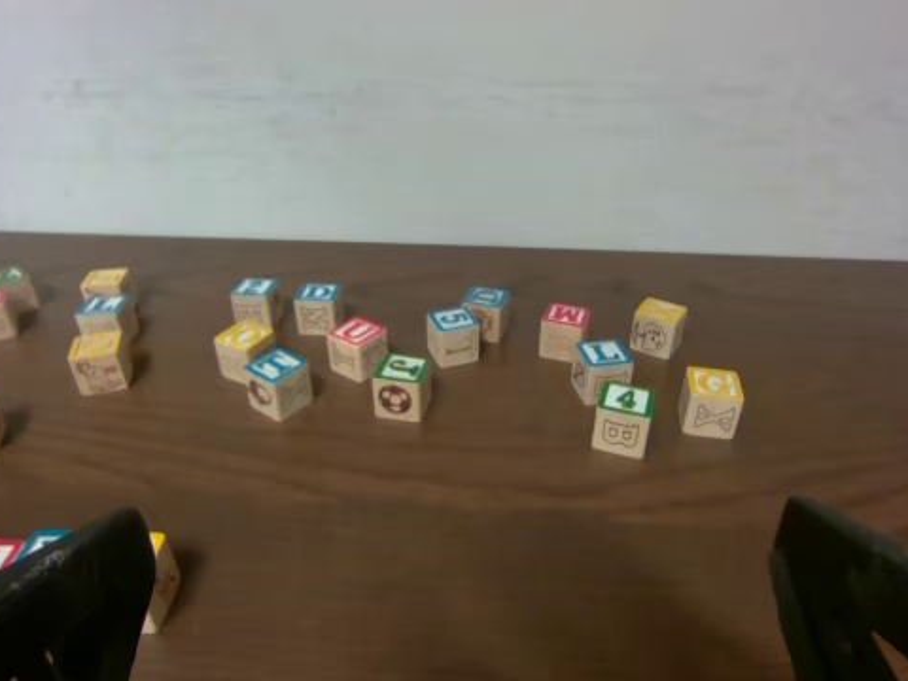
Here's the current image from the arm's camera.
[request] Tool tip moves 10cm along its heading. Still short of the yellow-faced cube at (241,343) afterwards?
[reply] yes
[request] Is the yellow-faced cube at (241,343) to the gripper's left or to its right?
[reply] left
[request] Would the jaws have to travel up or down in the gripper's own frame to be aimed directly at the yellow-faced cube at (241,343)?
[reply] down
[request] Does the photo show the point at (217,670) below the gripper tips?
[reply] yes
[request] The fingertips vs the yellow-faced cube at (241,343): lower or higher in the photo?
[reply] lower
